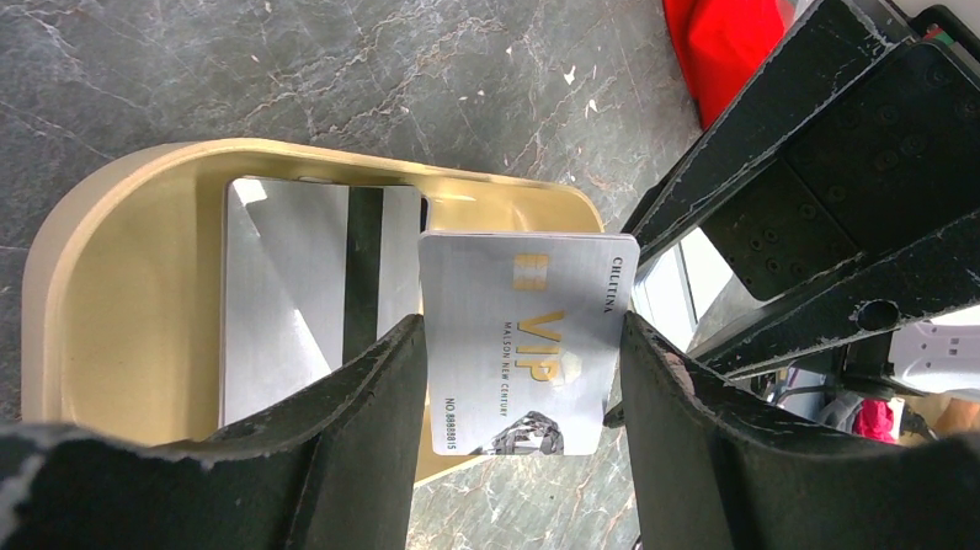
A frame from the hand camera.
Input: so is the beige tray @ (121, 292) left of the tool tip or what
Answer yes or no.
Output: yes
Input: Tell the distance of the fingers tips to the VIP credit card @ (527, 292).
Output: 0.015 metres
